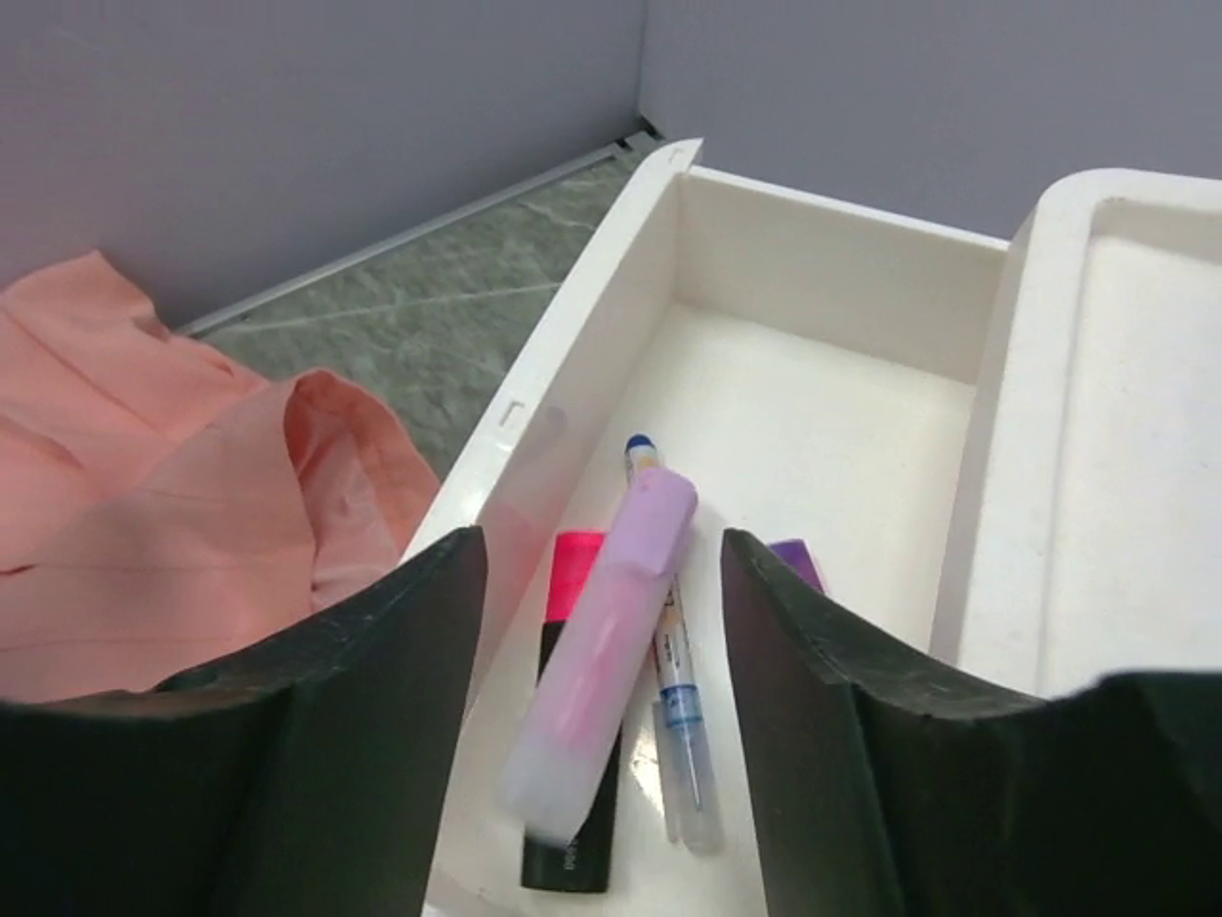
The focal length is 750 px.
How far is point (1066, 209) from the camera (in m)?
0.223
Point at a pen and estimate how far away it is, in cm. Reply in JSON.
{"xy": [684, 736], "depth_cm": 22.3}
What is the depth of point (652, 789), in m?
0.222
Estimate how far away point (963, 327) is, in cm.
27.7
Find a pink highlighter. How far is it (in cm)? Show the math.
Position in the image: (566, 736)
Opposite edges: (530, 833), (666, 470)
Apparent size = sqrt((666 - 530)**2 + (833 - 470)**2) = 388 px
Real size ~ 11.5 cm
Distance = focal length * real size / apparent size = 750 * 11.5 / 388 = 22.2 cm
